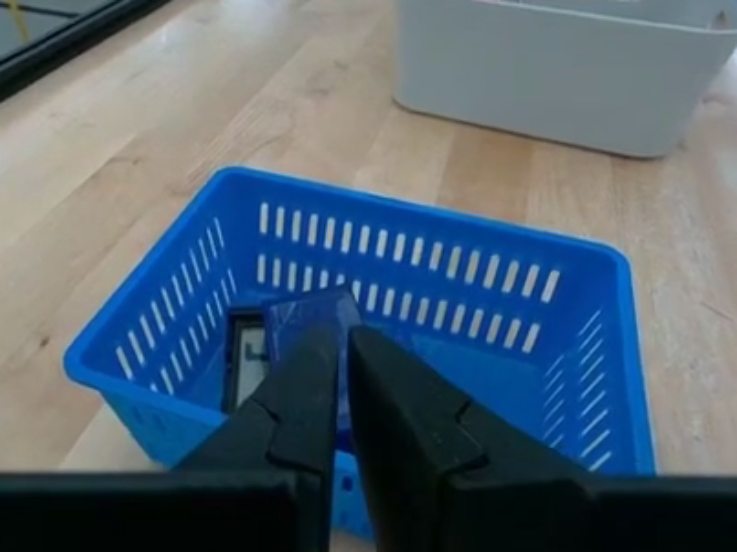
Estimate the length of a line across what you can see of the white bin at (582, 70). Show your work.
True size ≈ 17.7 cm
Edge pixels: (397, 32), (718, 68)
Size in pixels = √((718 − 397)² + (68 − 32)²) = 323 px
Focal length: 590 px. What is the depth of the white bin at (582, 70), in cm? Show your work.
Depth = focal length × true size ÷ size in pixels = 590 × 17.7 ÷ 323 = 32.3 cm
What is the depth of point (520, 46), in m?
0.35
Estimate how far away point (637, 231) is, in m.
0.31
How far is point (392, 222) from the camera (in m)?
0.23
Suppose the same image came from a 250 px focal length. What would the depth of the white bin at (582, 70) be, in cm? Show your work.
Depth = focal length × true size ÷ size in pixels = 250 × 17.7 ÷ 323 = 13.7 cm
